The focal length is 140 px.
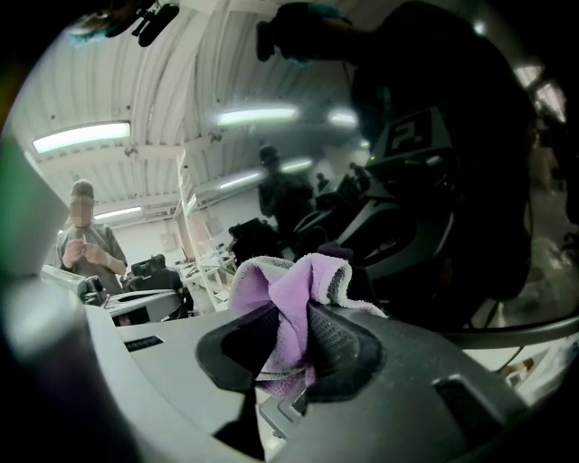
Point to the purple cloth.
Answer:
[294,297]

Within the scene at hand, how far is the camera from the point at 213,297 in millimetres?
1100
